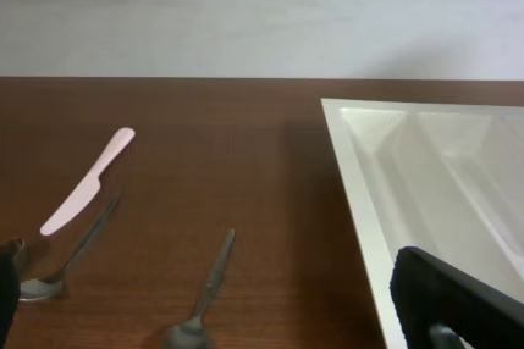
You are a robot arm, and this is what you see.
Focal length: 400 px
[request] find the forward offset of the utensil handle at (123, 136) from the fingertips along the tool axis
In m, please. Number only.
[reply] 0.338
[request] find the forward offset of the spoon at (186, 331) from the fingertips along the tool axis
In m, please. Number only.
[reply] 0.102
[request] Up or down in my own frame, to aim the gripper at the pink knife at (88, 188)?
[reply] down
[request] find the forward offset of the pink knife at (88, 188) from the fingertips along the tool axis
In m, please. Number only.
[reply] 0.246
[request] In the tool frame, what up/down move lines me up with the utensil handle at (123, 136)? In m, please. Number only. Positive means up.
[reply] -0.135
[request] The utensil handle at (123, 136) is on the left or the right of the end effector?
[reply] left
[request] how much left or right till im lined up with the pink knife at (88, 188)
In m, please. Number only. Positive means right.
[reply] -0.115
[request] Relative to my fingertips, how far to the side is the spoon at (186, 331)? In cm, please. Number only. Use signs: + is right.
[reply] -1.4
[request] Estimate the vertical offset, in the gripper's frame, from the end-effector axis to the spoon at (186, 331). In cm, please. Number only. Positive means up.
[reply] -15.8
